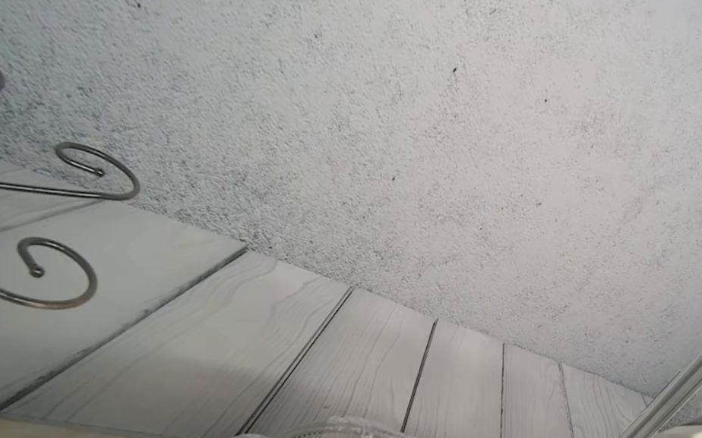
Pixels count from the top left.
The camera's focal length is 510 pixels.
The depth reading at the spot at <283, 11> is 47.8 cm.
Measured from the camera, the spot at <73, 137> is 50.3 cm away.
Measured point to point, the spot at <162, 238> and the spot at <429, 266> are 28.0 cm apart.
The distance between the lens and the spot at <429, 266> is 61.6 cm.
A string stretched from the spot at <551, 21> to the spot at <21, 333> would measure 57.9 cm.
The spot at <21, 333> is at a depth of 55.8 cm.
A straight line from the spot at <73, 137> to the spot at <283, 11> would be 19.8 cm long.
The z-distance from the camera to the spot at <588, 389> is 75.6 cm.
